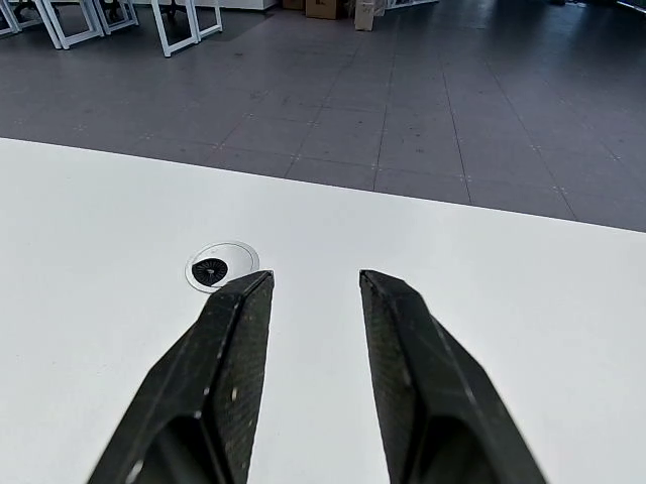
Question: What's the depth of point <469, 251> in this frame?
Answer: Roughly 26.5 centimetres

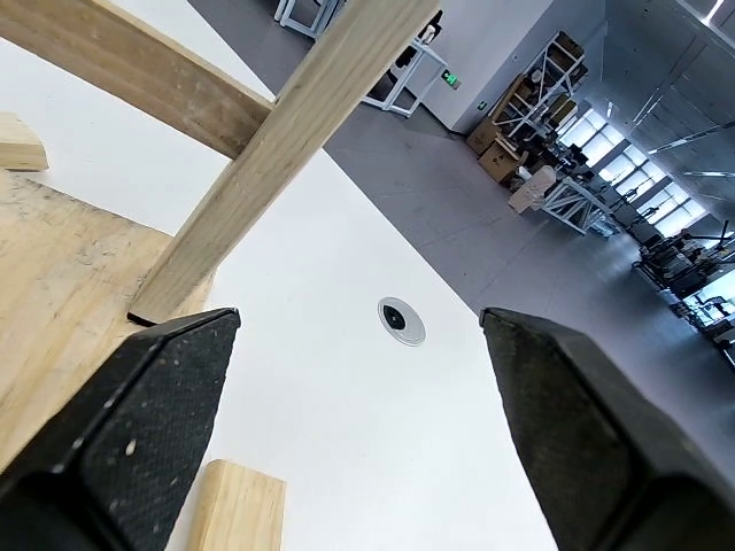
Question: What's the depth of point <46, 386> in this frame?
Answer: Roughly 13.7 centimetres

